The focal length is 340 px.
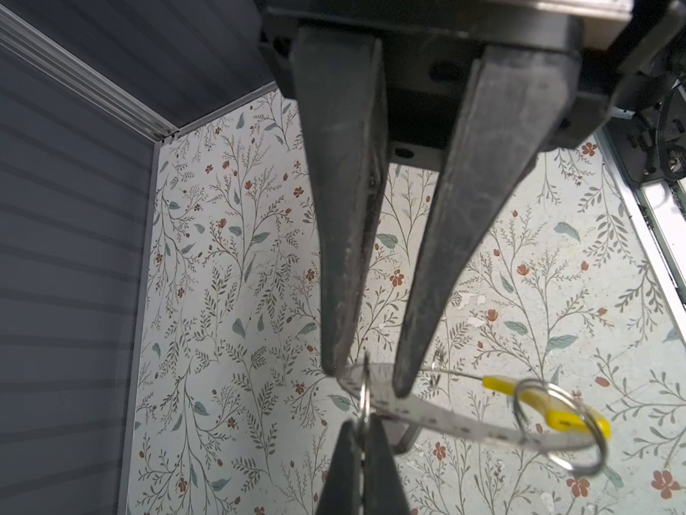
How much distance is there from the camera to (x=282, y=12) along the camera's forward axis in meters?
0.076

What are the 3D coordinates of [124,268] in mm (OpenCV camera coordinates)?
(-399, 19, 639)

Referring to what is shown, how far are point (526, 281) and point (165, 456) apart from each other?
1.763ft

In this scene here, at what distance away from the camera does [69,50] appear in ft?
1.923

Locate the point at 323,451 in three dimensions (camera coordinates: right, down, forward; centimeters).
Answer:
(-2.2, 21.4, 40.7)

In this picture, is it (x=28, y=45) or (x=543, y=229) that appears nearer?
(x=543, y=229)

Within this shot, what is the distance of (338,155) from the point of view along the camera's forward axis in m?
0.078

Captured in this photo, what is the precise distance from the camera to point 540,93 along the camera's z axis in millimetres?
67

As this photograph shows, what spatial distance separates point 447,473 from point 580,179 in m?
0.324

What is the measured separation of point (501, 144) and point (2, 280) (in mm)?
646

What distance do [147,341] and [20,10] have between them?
1.674 ft

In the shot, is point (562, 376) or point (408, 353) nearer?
point (408, 353)

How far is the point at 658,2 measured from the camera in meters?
0.067

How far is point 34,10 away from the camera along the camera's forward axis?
0.524 m

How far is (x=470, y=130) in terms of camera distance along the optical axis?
7.1cm

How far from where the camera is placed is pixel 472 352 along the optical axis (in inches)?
14.18

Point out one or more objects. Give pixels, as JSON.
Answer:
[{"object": "yellow tag", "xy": [564, 419]}, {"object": "hoop", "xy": [450, 424]}]

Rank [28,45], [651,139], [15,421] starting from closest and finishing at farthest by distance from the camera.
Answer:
1. [651,139]
2. [15,421]
3. [28,45]
